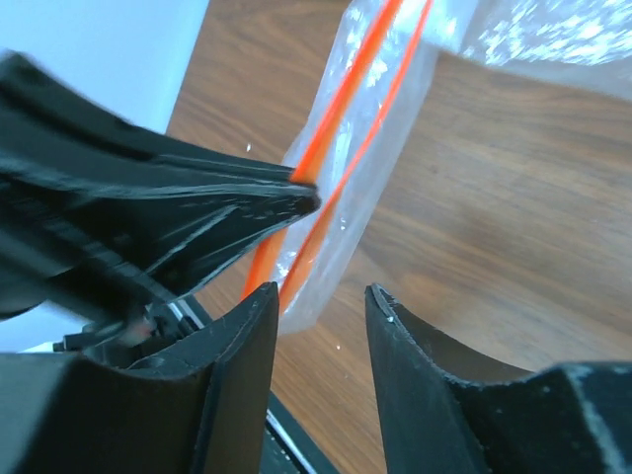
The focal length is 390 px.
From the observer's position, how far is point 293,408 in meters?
0.40

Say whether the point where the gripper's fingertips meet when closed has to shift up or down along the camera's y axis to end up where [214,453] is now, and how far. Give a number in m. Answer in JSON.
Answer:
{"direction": "down", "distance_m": 0.019}

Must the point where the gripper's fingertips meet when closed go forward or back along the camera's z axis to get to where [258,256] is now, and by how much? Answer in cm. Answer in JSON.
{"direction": "forward", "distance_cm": 3.9}

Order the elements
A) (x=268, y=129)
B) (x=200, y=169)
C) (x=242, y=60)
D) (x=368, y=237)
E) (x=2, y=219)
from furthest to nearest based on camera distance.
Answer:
(x=242, y=60)
(x=268, y=129)
(x=368, y=237)
(x=200, y=169)
(x=2, y=219)

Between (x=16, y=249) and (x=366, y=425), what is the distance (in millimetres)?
304

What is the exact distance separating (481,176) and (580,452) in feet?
0.96

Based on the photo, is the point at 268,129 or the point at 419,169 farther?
the point at 268,129

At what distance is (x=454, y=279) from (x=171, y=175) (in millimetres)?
231

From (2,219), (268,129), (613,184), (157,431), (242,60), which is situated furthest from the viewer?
(242,60)

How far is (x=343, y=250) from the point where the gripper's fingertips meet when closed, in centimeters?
22.5

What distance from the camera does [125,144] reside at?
0.469 feet

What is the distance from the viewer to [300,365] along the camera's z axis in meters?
0.40

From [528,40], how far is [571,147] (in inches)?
3.47

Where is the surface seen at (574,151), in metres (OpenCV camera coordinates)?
(0.168, -0.061, 0.257)

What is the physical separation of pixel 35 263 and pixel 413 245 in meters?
0.26

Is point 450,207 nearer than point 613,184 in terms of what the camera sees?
No

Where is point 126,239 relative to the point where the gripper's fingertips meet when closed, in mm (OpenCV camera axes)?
(-76, -19, 3)

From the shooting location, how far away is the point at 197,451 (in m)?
0.06

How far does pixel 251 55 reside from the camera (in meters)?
0.50

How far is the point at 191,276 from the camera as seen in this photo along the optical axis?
174 mm

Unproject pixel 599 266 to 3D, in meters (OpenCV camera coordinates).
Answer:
(0.175, 0.015, 0.243)

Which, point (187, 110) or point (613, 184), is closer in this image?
point (613, 184)

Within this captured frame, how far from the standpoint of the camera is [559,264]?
0.845ft

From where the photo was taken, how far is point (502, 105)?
0.29 meters

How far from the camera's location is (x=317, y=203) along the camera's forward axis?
17.4cm

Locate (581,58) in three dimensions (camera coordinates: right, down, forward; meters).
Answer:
(0.173, -0.124, 0.258)

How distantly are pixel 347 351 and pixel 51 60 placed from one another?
0.54m
